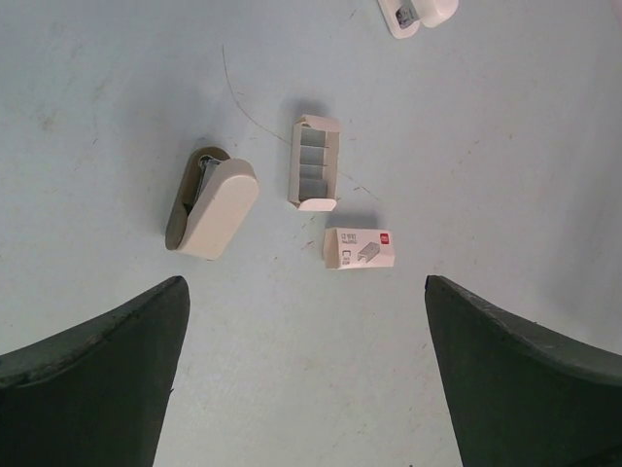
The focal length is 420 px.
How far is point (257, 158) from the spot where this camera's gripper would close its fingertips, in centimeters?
14.7

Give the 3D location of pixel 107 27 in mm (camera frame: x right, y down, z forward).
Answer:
(-107, -108, 217)

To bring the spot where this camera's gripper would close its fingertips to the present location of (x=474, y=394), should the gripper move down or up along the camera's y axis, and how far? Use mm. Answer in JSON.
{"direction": "down", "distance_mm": 22}

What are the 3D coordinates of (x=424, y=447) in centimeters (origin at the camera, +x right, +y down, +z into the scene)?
(11.6, 21.8, 42.3)

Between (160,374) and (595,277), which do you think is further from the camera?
(595,277)

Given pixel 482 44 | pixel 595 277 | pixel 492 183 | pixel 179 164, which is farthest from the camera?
pixel 595 277

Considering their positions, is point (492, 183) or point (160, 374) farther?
point (492, 183)

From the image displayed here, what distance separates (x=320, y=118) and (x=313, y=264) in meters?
0.10

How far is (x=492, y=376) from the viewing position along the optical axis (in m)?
0.09

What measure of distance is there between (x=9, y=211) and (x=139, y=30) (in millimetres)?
116

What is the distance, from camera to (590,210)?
56.1 cm

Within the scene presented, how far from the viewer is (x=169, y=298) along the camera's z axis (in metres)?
0.13

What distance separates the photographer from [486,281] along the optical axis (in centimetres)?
44.4

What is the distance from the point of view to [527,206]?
1.542 feet

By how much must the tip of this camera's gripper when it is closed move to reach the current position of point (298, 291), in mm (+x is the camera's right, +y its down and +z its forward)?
(-7, 24, 159)

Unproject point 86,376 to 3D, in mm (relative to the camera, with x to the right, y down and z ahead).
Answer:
(-44, 28, 82)

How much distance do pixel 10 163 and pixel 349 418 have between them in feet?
1.00

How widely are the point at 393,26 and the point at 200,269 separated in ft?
0.76

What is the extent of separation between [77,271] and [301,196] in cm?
14.3

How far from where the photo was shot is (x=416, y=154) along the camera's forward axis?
14.13 inches

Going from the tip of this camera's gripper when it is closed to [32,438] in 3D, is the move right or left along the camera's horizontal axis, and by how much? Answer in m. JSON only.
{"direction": "left", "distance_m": 0.043}

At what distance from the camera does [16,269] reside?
0.685 ft

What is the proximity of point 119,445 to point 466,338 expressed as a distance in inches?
3.49

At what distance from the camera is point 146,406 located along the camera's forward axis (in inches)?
4.33

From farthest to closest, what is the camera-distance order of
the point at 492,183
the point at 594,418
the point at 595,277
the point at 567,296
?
the point at 595,277
the point at 567,296
the point at 492,183
the point at 594,418

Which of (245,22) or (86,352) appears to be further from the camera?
(245,22)

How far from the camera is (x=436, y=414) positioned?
427 mm
